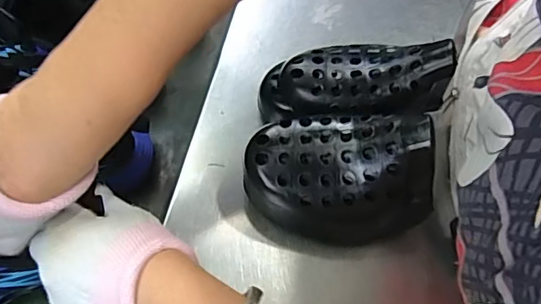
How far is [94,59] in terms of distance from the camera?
23.9 cm

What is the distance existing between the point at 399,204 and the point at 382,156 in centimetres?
4.0

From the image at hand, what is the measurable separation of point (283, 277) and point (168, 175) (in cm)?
13.4

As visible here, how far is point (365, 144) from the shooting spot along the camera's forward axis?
13.14 inches

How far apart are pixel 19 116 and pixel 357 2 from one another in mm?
350

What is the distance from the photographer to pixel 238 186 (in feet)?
1.317

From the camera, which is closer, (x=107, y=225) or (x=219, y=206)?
(x=107, y=225)

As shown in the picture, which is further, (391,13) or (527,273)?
(391,13)

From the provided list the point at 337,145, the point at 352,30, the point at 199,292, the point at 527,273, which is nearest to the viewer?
the point at 527,273

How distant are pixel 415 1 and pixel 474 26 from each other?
0.078m

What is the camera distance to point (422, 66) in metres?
0.360

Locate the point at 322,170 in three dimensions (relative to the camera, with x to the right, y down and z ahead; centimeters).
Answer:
(3.5, 1.3, 33.9)

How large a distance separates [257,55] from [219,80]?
0.045 meters

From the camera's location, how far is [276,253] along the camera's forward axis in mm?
385

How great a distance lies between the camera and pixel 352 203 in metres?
0.340

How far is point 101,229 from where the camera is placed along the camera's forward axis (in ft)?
0.938

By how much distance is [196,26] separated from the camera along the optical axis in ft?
0.810

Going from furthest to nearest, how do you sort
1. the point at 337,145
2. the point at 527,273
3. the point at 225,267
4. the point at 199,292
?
the point at 225,267 → the point at 337,145 → the point at 199,292 → the point at 527,273

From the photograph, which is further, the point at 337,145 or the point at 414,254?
the point at 414,254

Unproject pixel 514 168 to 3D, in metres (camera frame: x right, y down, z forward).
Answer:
(0.119, 0.008, 0.250)

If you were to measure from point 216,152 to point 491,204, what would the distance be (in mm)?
218

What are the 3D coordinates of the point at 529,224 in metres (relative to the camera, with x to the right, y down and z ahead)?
(0.113, 0.032, 0.224)

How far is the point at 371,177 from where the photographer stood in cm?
33.3
